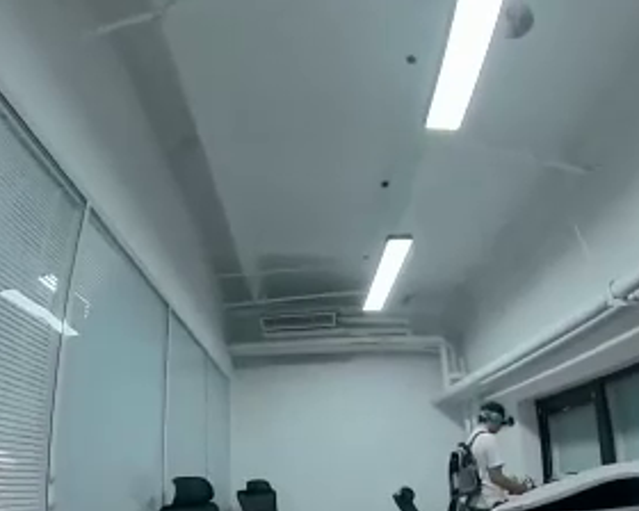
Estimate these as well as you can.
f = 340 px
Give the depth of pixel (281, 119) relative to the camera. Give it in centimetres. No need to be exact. Pixel (281, 119) has a depth from the camera of 243 cm.
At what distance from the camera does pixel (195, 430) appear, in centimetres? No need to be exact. Pixel (195, 430) sits 238 cm from the camera.
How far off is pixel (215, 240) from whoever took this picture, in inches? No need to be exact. From the lens, pixel (215, 240) is about 132 in away.
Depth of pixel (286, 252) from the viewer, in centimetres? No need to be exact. Looking through the camera, pixel (286, 252) is about 356 cm away.
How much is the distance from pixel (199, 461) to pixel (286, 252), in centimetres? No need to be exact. Going straight from pixel (199, 461) to pixel (286, 252) covers 218 cm.
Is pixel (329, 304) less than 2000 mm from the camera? No
